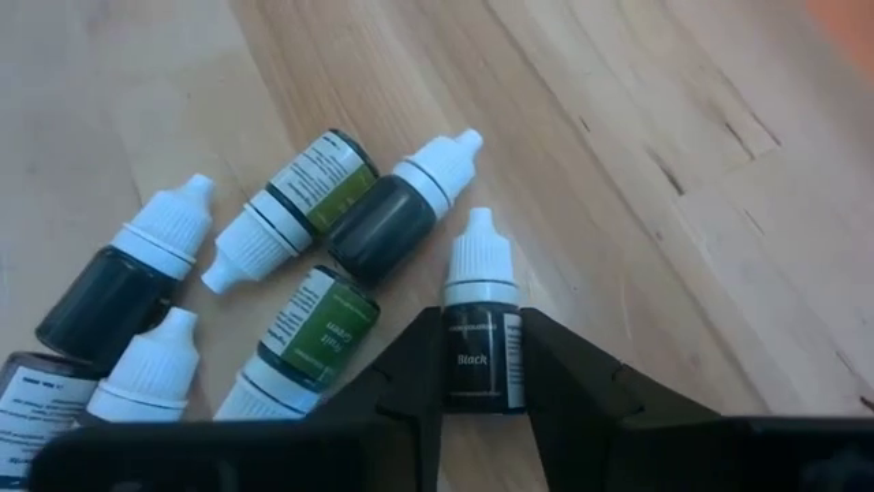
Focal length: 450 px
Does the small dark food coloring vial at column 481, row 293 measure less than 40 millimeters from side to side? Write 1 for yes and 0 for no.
1
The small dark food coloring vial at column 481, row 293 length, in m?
0.048 meters
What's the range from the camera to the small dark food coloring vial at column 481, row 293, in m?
0.098 meters
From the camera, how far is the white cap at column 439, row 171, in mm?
109 millimeters
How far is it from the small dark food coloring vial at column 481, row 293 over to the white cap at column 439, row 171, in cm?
3.2 centimeters
